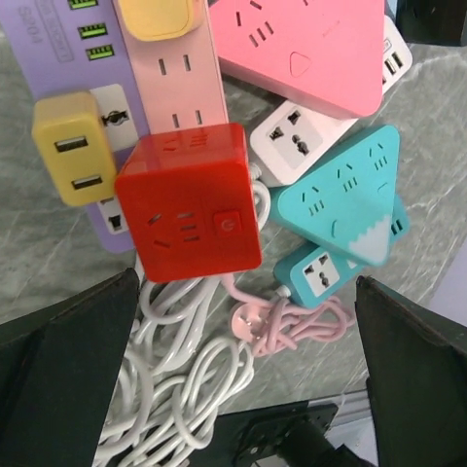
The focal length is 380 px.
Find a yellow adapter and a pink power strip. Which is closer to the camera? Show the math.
Yellow adapter: at (70, 138), depth ≈ 15.5 cm
Pink power strip: at (312, 53), depth ≈ 23.9 cm
Comparison: 15.5 < 23.9
Closer: yellow adapter
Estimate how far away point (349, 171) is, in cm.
34.0
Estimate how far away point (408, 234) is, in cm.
53.2
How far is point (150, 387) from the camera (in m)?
0.28
